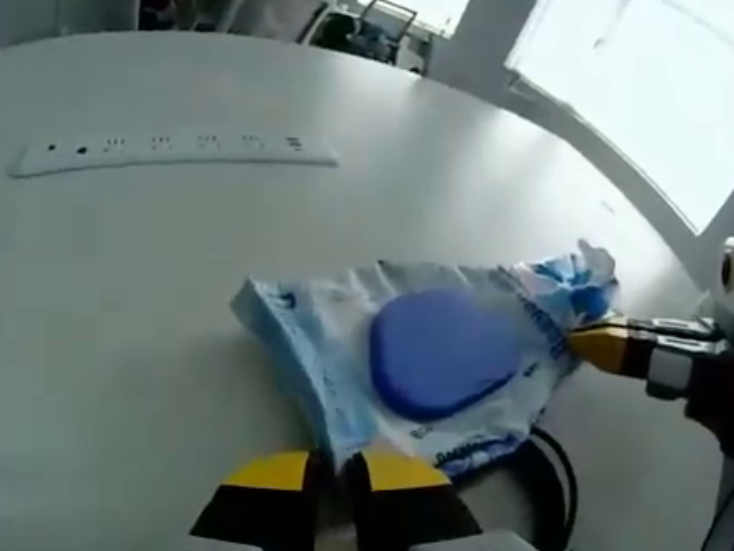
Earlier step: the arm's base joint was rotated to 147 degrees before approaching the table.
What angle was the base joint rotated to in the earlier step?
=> 147 degrees
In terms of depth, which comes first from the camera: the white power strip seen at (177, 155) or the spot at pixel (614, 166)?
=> the white power strip seen at (177, 155)
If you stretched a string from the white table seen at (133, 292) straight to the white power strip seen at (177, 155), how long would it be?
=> 15.1 centimetres
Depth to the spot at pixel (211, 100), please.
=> 35.5 centimetres
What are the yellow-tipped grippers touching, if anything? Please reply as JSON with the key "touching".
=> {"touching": "a crumpled blue and white plastic bag"}
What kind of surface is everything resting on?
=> The things are on a smooth white table with a curved edge.
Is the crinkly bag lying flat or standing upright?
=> Lying flat
